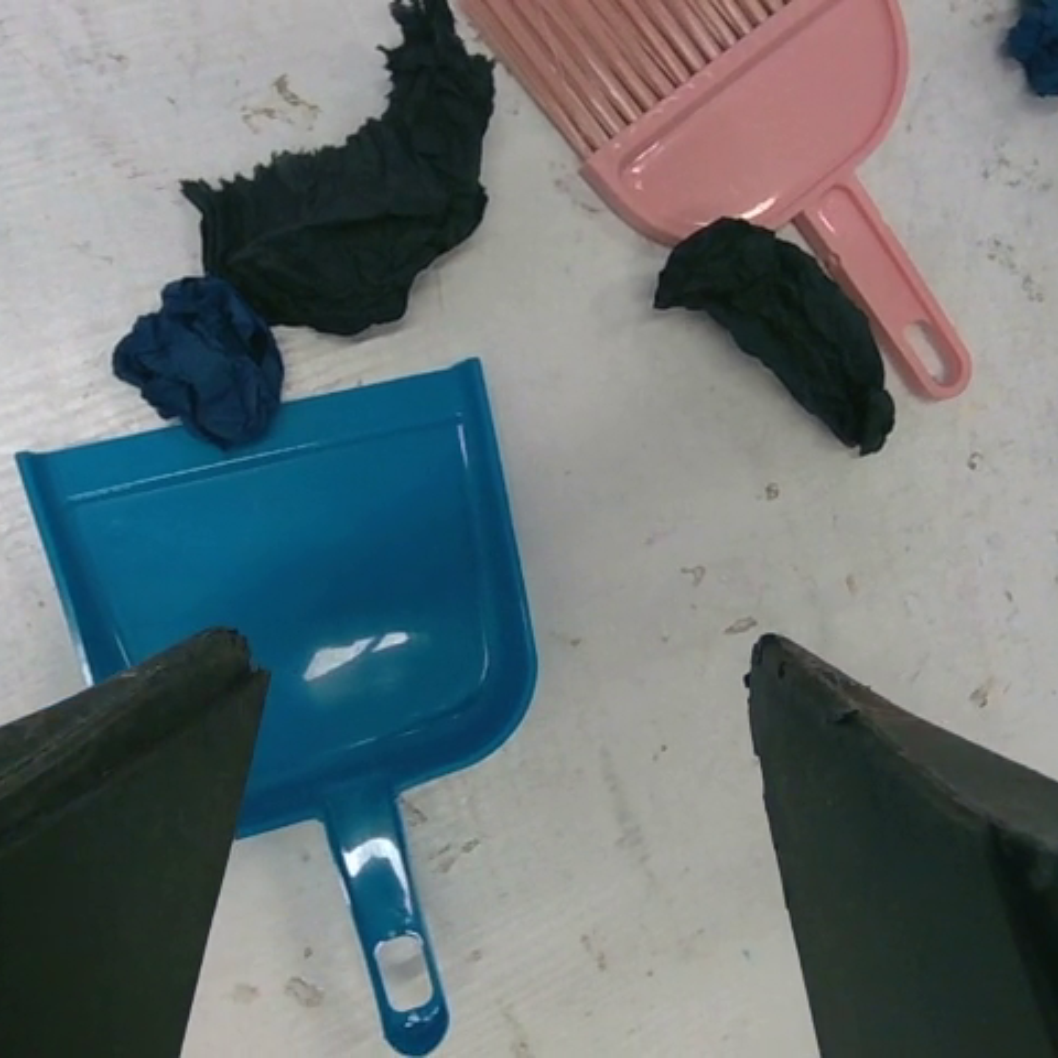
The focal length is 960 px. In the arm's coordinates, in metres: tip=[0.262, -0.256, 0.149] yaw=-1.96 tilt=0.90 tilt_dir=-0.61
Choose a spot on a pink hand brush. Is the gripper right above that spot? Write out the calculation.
Pink hand brush: at (719, 100)
Where the gripper would land: (393, 592)
Offset right in the picture ≈ 0.100 m
Offset up in the picture ≈ 0.152 m
Picture right, in the arm's axes = (cos(yaw), sin(yaw)) = (cos(-1.96), sin(-1.96)) = (-0.379, -0.925)
Picture up, in the arm's axes = (-sin(yaw), cos(yaw)) = (0.925, -0.379)
Move = offset right × picture right + offset up × picture up = 0.100 × (-0.379, -0.925) + 0.152 × (0.925, -0.379) = (0.103, -0.150) m
Goal = tip + move = (0.262, -0.256) + (0.103, -0.150) = (0.365, -0.406) m
Distance to move = √(0.103² + (-0.150)²) = 0.182 m
Lined up (within 0.02 m)? 0.182 ≥ 0.02, so no
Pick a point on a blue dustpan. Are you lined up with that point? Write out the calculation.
Blue dustpan: at (318, 538)
Where the gripper would land: (393, 592)
Offset right in the picture ≈ -0.022 m
Offset up in the picture ≈ 0.016 m
Picture right, in the arm's axes = (cos(yaw), sin(yaw)) = (cos(-1.96), sin(-1.96)) = (-0.379, -0.925)
Picture up, in the arm's axes = (-sin(yaw), cos(yaw)) = (0.925, -0.379)
Move = offset right × picture right + offset up × picture up = -0.022 × (-0.379, -0.925) + 0.016 × (0.925, -0.379) = (0.023, 0.014) m
Goal = tip + move = (0.262, -0.256) + (0.023, 0.014) = (0.285, -0.242) m
Distance to move = √(0.023² + 0.014²) = 0.027 m
Lined up (within 0.02 m)? 0.027 ≥ 0.02, so no
